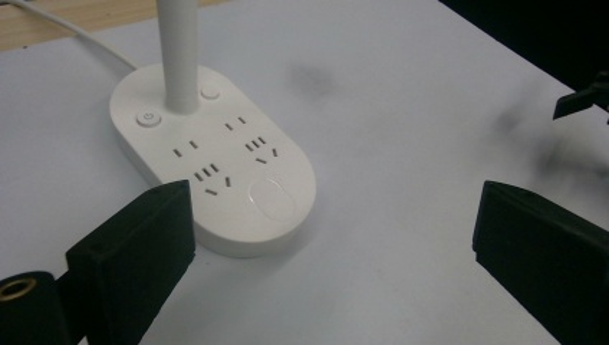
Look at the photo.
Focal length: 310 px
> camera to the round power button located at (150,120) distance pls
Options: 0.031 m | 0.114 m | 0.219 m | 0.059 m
0.219 m
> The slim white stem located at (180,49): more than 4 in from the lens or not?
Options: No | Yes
Yes
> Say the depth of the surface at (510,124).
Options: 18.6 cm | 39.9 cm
39.9 cm
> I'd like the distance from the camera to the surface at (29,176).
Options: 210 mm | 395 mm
210 mm
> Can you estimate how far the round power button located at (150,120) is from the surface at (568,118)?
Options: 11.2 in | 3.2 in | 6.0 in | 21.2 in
21.2 in
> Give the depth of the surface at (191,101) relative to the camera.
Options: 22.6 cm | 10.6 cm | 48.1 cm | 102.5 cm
22.6 cm
